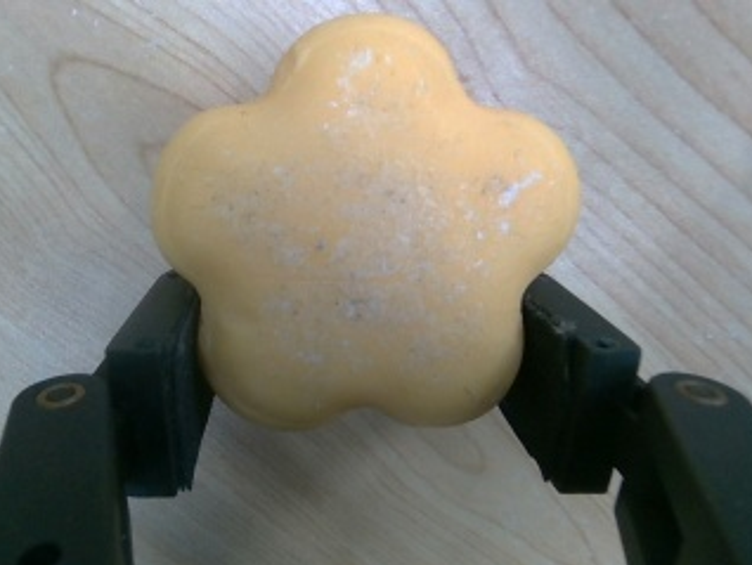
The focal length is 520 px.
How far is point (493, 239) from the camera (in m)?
0.072
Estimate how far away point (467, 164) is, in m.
0.070
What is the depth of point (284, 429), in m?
0.080
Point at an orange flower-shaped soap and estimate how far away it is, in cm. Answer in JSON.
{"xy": [367, 199], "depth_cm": 6.9}
